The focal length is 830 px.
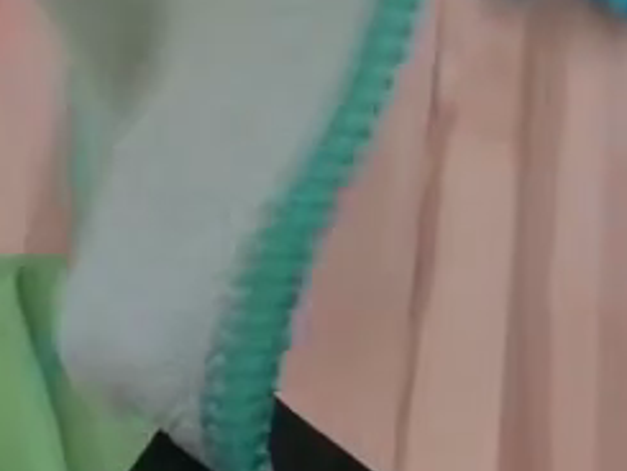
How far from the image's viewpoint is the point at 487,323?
418mm

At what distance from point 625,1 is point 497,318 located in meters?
0.193

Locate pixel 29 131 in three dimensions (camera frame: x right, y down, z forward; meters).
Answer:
(-0.141, -0.052, 0.397)

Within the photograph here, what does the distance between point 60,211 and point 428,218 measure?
0.597 feet

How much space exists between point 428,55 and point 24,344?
10.33 inches

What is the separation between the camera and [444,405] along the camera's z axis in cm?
39.7

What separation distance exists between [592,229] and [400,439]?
0.499 feet

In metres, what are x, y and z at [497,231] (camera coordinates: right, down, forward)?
(0.089, -0.001, 0.438)

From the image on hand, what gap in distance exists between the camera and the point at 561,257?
44.1cm

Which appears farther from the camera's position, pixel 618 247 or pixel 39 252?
pixel 618 247

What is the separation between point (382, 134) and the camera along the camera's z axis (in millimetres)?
443

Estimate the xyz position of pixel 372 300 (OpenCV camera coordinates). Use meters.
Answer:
(0.026, 0.031, 0.407)

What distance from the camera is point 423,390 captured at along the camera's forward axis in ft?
1.302

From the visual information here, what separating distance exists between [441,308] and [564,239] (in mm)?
77

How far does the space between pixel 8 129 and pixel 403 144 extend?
200mm

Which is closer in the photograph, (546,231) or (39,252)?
(39,252)

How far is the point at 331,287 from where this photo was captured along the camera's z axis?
0.405m

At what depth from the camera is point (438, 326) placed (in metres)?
0.411

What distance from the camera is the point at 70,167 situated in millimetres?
395

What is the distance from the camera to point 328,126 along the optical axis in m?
0.085
